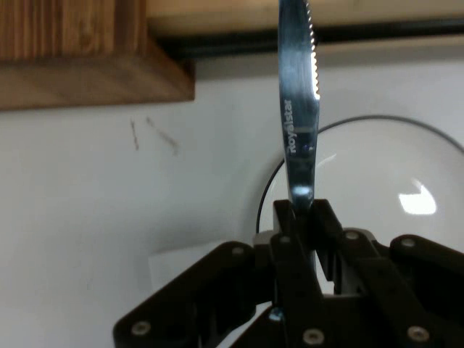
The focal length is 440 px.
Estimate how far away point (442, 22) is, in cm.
30.4
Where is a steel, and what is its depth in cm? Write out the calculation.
Location: (299, 88)
Opposite edges: (281, 107), (319, 105)
Size in pixels = sqrt((319 - 281)^2 + (107 - 105)^2) = 38 px
Physical size ≈ 1.5 cm
Depth = focal length * physical size / size in pixels = 440 * 1.5 / 38 = 17.4 cm
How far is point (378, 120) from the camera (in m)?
0.352
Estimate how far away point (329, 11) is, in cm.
29.5
